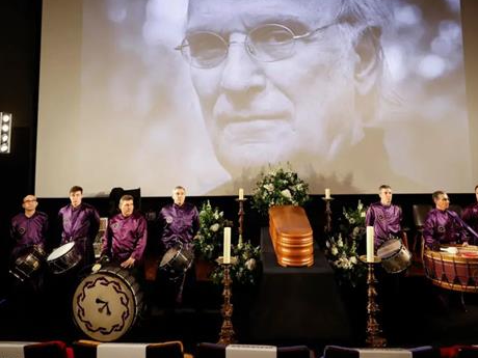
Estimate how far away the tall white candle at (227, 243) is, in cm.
327.5
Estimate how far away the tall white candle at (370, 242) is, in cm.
303.7
